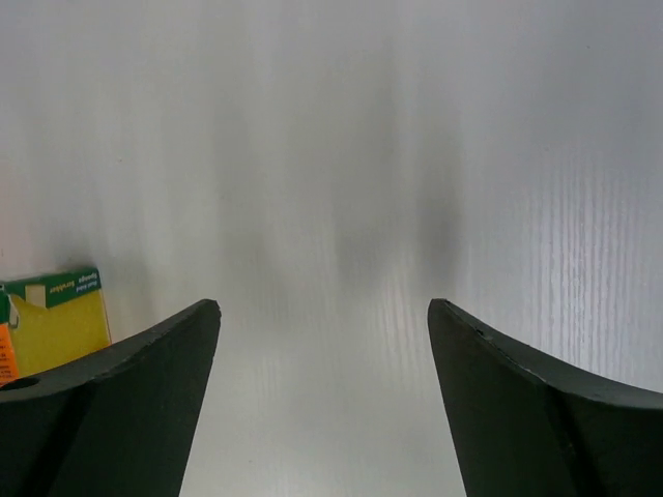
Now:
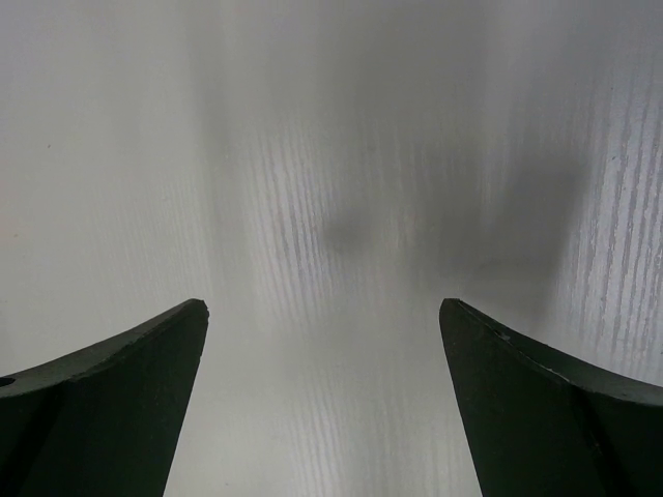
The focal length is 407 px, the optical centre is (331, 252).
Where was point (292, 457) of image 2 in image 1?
[316, 415]
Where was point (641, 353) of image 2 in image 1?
[576, 275]
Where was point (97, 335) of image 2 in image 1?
[135, 326]
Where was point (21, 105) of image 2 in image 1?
[99, 128]
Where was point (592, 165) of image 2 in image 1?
[531, 151]
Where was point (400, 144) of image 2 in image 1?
[409, 144]
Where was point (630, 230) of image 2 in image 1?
[559, 191]
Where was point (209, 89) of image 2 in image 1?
[269, 112]
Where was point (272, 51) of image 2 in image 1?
[319, 86]
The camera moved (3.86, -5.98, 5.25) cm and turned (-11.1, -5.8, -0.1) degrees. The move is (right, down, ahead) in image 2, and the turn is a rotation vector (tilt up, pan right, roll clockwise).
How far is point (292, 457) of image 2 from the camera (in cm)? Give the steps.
In image 1: (316, 415)
Lens distortion: small
With the camera's turn undone = (316, 415) rotated by (11.1, 5.8, 0.1) degrees = (357, 329)
Disparity in y = 329 - 457 = -128 px
Pixels from centre = 329 - 252 = 77 px
Depth = (focal length * move down - pixels from centre * move ahead) / disparity = (407 * (-5.98) - 77 * 5.25) / (-128) = (-2433.86 - 404.25) / (-128) = -2838.11 / (-128) = 22.2 cm
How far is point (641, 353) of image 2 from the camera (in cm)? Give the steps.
In image 1: (576, 275)
Lens distortion: small
With the camera's turn undone = (576, 275) rotated by (11.1, 5.8, 0.1) degrees = (638, 195)
Disparity in y = 195 - 353 = -158 px
Pixels from centre = 195 - 252 = -57 px
Depth = (focal length * move down - pixels from centre * move ahead) / disparity = (407 * (-5.98) - (-57) * 5.25) / (-158) = (-2433.86 - (-299.25)) / (-158) = -2134.61 / (-158) = 13.5 cm
